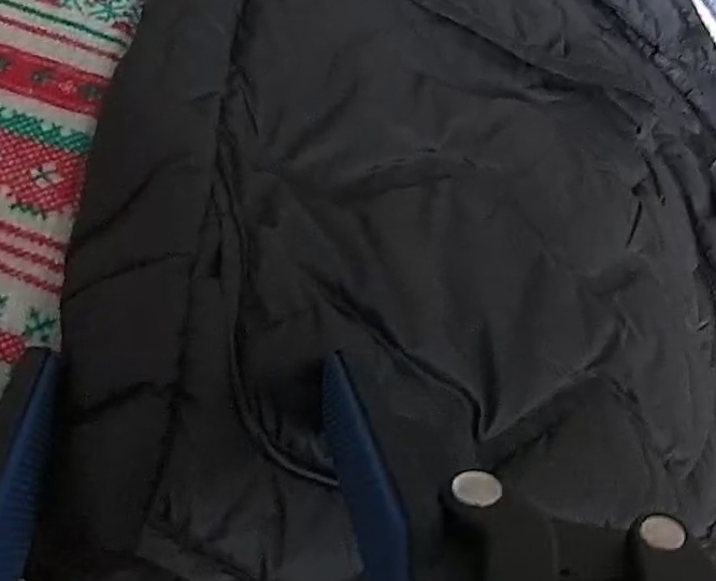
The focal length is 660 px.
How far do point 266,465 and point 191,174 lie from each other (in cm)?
6.6

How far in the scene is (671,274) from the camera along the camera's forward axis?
26.3cm

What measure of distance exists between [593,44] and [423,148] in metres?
0.16

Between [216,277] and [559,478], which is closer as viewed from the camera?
[216,277]

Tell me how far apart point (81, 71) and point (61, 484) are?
0.337ft

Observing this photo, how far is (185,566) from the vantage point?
112mm

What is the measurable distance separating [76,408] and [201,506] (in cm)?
3.0

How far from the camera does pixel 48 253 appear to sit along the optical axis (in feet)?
0.41

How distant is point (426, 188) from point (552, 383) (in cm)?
6.5

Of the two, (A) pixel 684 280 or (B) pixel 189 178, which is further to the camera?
(A) pixel 684 280

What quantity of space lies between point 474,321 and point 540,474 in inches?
1.77

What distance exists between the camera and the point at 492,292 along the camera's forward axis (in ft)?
0.58

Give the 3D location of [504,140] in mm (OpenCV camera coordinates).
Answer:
(49, -47, 207)

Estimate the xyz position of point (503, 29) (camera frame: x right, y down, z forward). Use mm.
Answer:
(60, -96, 236)

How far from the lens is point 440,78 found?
0.665ft

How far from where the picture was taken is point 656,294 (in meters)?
0.24

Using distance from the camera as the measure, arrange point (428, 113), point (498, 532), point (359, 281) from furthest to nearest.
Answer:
point (428, 113)
point (359, 281)
point (498, 532)

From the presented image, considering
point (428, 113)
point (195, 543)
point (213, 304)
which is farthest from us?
point (428, 113)

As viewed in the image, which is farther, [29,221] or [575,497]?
[575,497]

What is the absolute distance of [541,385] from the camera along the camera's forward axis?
177mm

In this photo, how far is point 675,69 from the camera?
1.315 ft

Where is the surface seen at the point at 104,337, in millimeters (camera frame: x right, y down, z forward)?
(-49, 10, 123)

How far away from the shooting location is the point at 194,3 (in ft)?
0.54
